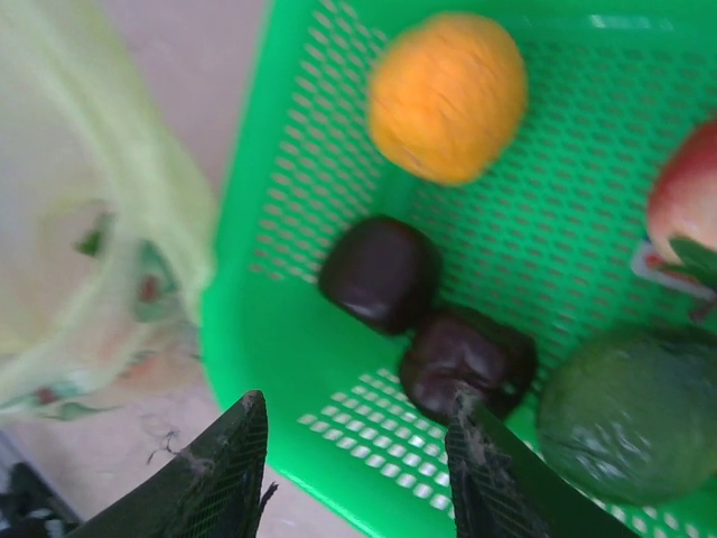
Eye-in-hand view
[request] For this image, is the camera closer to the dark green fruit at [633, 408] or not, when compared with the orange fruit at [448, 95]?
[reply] yes
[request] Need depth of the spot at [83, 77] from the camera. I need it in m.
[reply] around 0.118 m
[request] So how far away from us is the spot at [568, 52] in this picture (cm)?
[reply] around 21.4 cm
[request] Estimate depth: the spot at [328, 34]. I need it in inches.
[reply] around 7.8 in
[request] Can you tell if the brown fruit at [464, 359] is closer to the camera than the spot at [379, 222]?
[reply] yes
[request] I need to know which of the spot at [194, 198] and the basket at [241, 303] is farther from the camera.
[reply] the basket at [241, 303]
